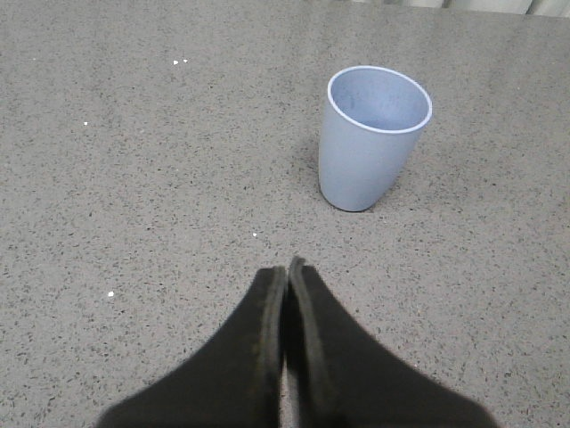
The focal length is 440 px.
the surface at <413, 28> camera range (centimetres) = 62
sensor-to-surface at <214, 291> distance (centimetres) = 32
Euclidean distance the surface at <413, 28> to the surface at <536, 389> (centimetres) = 49
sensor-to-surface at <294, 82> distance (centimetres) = 51
